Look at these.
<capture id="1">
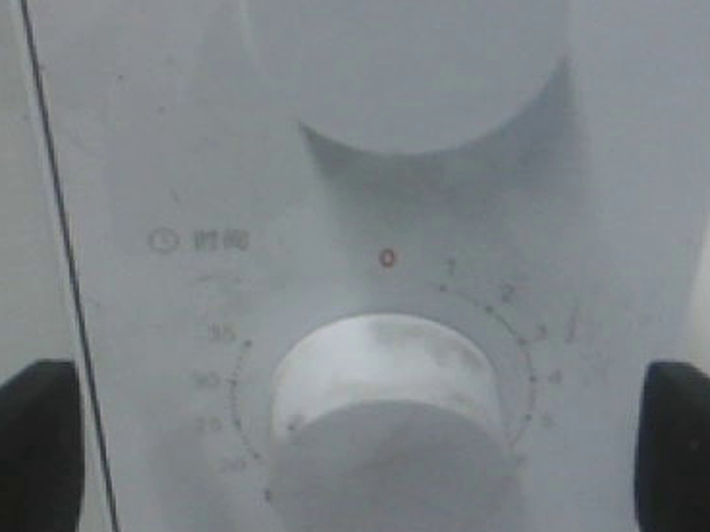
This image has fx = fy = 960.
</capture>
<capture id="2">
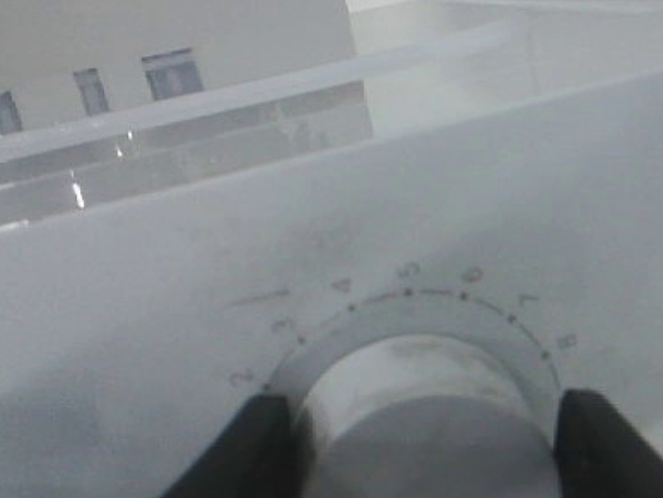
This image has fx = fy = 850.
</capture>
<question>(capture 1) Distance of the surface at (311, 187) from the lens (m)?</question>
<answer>0.135</answer>
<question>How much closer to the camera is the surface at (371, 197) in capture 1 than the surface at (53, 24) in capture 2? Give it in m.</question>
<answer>1.467</answer>
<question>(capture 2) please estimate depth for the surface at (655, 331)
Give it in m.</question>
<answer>0.129</answer>
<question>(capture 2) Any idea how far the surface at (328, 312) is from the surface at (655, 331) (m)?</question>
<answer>0.051</answer>
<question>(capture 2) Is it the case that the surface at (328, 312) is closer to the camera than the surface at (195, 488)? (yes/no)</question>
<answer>no</answer>
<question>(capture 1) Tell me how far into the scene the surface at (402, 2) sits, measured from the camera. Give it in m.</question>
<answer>0.102</answer>
